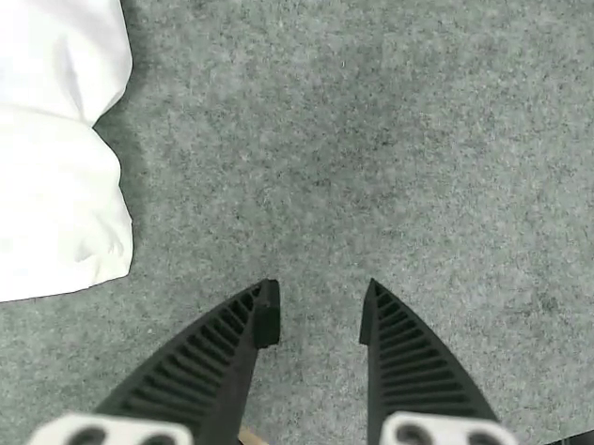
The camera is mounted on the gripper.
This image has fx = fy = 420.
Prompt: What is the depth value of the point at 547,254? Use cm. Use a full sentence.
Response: Looking through the camera, the point at 547,254 is about 30.0cm away.

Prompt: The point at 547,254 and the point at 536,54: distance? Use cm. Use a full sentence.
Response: The estimated distance from the point at 536,54 to the point at 547,254 is 14.3cm.

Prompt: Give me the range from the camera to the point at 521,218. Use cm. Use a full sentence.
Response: The picture puts the point at 521,218 at a depth of 29.7cm.

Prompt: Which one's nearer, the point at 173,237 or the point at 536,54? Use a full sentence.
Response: Of the point at 173,237 and the point at 536,54, the shallower in depth is the point at 173,237.

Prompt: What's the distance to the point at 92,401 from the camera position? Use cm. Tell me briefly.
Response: Measured from the camera, the point at 92,401 is 25.2cm away.

